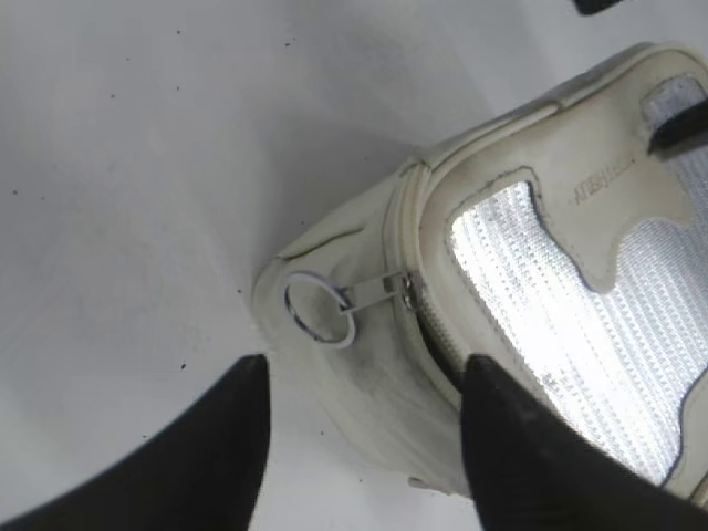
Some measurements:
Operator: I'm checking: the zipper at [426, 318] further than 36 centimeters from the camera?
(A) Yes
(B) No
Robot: (B)
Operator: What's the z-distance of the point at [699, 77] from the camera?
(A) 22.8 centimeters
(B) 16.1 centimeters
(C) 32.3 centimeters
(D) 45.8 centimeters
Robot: (A)
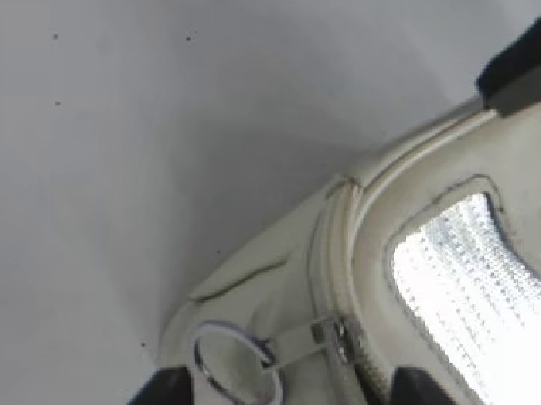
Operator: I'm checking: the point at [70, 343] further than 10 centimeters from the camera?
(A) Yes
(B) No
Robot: (A)
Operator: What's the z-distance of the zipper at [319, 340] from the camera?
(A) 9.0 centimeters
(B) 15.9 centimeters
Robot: (B)
